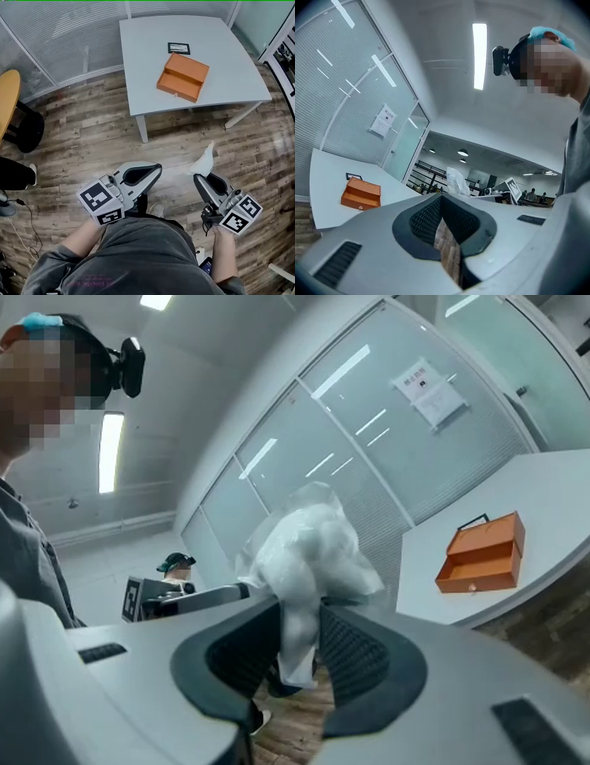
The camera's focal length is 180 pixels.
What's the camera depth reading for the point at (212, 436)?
approximately 2.1 meters
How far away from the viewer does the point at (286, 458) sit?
approximately 1.7 meters
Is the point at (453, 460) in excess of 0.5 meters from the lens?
yep
